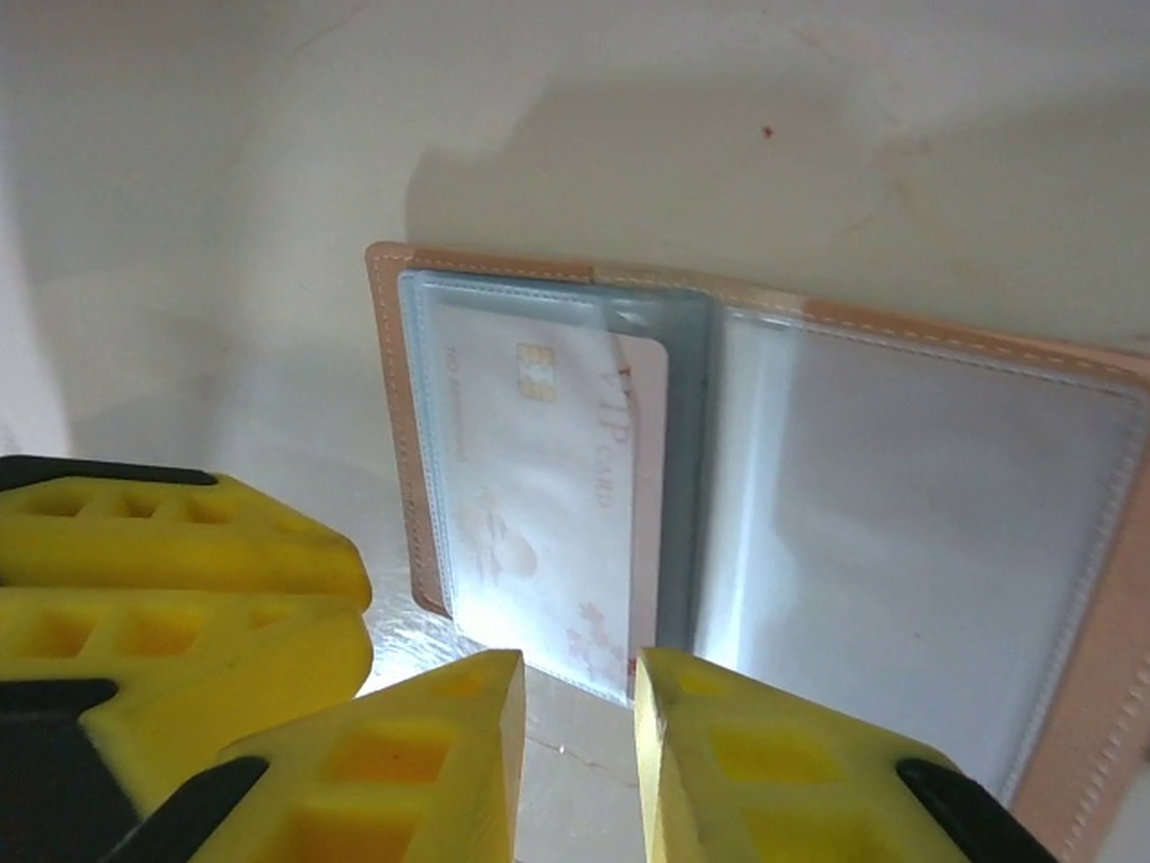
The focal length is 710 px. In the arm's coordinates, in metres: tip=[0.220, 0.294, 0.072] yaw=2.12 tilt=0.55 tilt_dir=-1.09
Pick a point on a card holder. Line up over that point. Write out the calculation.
Card holder: pixel (1079, 596)
Spot straight below the gripper: (713, 525)
Error right in the image: about 0.057 m
Error up in the image: about 0.001 m
Image right, in the arm's axes = (cos(yaw), sin(yaw)) = (cos(2.12), sin(2.12)) = (-0.522, 0.853)
Image up, in the arm's axes = (-sin(yaw), cos(yaw)) = (-0.853, -0.522)
Move = error right * image right + error up * image up = 0.057 * (-0.522, 0.853) + 0.001 * (-0.853, -0.522) = (-0.031, 0.048) m
Goal = tip + move = (0.220, 0.294) + (-0.031, 0.048) = (0.189, 0.342) m
Distance to move = sqrt((-0.031)^2 + 0.048^2) = 0.057 m
Already lined up (within 0.02 m)? 0.057 >= 0.02, so no
